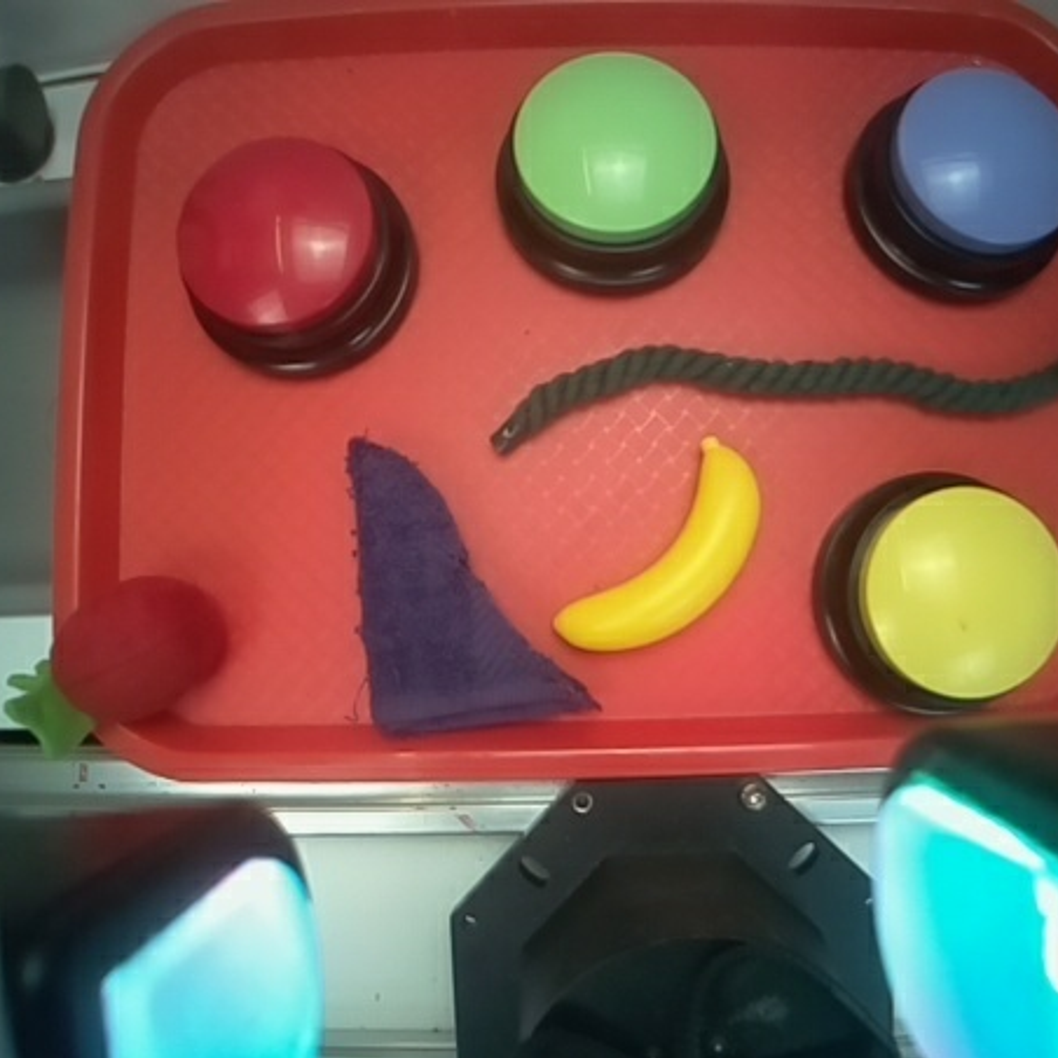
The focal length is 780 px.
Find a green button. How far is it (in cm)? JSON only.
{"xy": [614, 129], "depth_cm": 26.0}
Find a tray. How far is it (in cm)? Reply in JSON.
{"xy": [200, 473], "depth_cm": 28.3}
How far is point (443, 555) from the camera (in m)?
0.269
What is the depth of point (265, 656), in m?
0.278
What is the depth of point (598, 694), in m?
0.279
